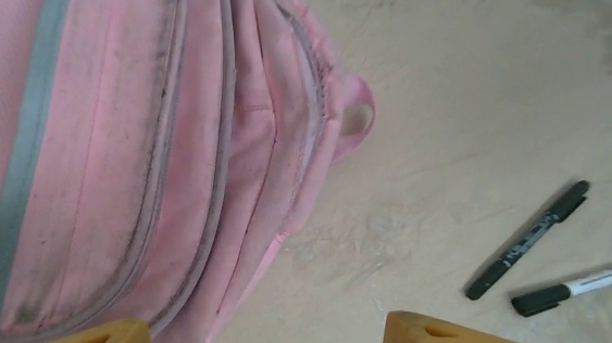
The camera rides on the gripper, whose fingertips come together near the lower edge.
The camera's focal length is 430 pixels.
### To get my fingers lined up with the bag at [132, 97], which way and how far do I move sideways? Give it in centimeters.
From here, 5.4 cm to the left.

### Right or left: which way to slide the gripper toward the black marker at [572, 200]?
Looks like right.

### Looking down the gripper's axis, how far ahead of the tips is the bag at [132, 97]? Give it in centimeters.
About 10.2 cm.

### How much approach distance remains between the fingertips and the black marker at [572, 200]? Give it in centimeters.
20.1 cm forward.

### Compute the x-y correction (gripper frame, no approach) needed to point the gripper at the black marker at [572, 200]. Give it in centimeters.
Move 22.6 cm to the right and 7.7 cm down.

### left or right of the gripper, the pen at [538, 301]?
For the pen at [538, 301], it's right.

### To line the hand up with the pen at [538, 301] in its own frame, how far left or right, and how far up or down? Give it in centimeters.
To line the gripper up with the pen at [538, 301] in its own frame, it should move 18.2 cm to the right and 12.2 cm down.

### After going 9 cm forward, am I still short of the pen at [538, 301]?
yes

